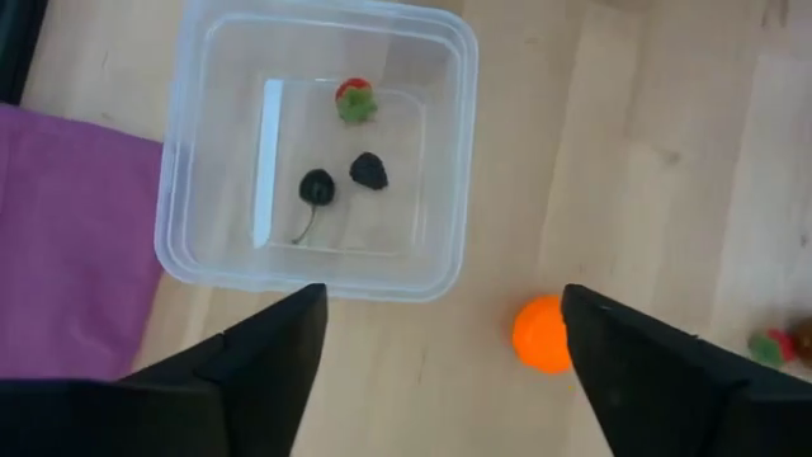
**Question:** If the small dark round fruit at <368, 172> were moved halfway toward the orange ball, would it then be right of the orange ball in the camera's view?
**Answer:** no

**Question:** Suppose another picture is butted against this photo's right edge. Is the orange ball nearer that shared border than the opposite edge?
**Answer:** yes

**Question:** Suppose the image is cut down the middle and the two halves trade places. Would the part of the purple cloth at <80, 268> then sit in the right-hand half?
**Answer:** yes

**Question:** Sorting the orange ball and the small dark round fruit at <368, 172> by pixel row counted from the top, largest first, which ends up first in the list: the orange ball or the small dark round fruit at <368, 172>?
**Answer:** the orange ball

